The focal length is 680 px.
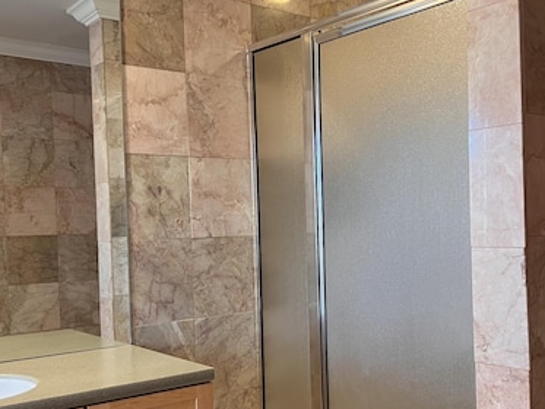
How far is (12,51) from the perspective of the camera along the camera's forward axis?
218 cm

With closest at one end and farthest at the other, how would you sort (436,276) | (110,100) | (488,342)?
(488,342)
(436,276)
(110,100)

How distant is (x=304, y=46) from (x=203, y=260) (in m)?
0.86

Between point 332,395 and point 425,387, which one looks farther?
point 332,395

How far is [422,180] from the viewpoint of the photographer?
6.56 feet

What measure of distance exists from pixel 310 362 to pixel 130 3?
1.40 meters

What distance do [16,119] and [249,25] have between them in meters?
0.97

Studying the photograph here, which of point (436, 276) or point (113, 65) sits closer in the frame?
point (436, 276)

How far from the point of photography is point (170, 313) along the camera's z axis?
8.02 feet

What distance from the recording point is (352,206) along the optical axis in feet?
7.38

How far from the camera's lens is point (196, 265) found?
8.26 ft

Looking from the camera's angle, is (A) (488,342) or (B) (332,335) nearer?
(A) (488,342)

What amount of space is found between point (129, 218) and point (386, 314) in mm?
931

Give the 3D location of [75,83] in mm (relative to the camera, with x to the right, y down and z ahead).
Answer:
(-633, -386, 2273)

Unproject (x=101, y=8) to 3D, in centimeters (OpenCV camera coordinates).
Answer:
(-56, -64, 233)

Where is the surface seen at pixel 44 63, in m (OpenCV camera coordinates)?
(-0.71, -0.44, 2.22)

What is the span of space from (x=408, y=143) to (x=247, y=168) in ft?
2.63

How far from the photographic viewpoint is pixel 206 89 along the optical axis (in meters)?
2.57

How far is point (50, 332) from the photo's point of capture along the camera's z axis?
2.21m

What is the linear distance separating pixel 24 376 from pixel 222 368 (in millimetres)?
833

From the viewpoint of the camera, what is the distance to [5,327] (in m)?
2.12

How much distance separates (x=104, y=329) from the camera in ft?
7.61

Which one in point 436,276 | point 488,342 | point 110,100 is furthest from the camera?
point 110,100
